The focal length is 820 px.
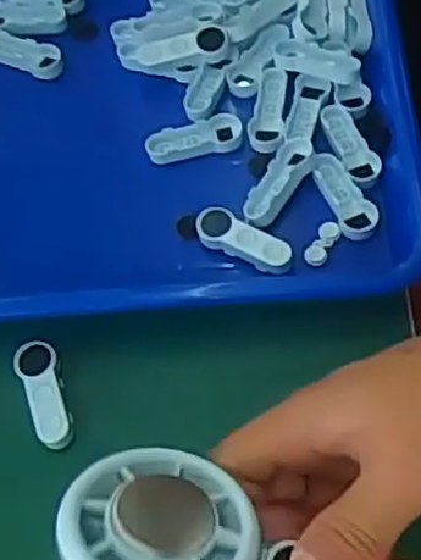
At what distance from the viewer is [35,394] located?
368 millimetres

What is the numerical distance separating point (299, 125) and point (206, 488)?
0.773 feet

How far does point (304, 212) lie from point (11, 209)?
151 millimetres

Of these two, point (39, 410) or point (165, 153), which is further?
point (165, 153)

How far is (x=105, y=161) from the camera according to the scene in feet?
1.436

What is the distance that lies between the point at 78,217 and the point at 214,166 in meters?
0.074

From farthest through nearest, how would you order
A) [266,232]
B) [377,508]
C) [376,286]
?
[266,232]
[376,286]
[377,508]

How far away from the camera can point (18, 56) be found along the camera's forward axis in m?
0.468

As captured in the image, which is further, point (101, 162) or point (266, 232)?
point (101, 162)

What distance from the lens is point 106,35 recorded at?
0.471m

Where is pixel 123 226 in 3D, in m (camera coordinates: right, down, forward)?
(-0.044, -0.027, 0.421)

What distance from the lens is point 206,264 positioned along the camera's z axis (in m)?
0.401

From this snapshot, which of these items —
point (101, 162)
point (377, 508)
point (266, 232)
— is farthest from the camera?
point (101, 162)

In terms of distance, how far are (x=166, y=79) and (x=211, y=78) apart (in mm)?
25

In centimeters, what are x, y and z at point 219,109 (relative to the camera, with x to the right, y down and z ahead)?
(0.5, -9.1, 43.8)

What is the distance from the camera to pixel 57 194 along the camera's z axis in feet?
1.416

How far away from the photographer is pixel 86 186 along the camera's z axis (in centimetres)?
43.4

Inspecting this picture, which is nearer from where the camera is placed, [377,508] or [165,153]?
[377,508]

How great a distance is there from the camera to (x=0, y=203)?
43.3cm

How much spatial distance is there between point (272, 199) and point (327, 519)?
0.201 meters

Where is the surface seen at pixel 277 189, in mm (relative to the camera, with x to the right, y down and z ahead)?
(33, -45, 404)

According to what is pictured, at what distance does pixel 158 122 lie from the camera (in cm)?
43.2

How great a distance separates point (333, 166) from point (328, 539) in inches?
8.95
